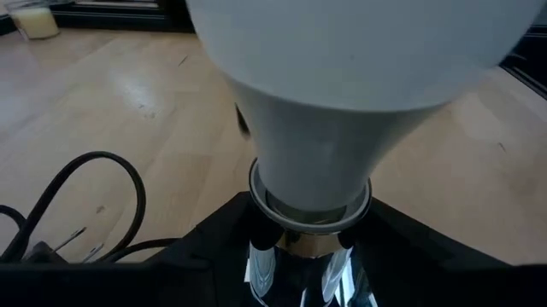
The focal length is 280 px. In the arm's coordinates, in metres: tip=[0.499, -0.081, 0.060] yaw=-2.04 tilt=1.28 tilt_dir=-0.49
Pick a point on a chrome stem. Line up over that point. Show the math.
Chrome stem: at (295, 265)
Spot straight below the gripper: (290, 274)
Offset right in the image ≈ -0.003 m
Offset up in the image ≈ -0.021 m (measured parallel to the ground, though from here the point appears above the landing spot)
Image right, in the arm's axes = (cos(yaw), sin(yaw)) = (cos(-2.04), sin(-2.04)) = (-0.452, -0.892)
Image up, in the arm's axes = (-sin(yaw), cos(yaw)) = (0.892, -0.452)
Move = offset right × image right + offset up × image up = -0.003 × (-0.452, -0.892) + (-0.021) × (0.892, -0.452) = (-0.017, 0.012) m
Target = tip + move = (0.499, -0.081) + (-0.017, 0.012) = (0.482, -0.069) m
Distance to move = √((-0.017)² + 0.012²) = 0.021 m
Lined up already (within 0.02 m)? 0.021 ≥ 0.02, so no
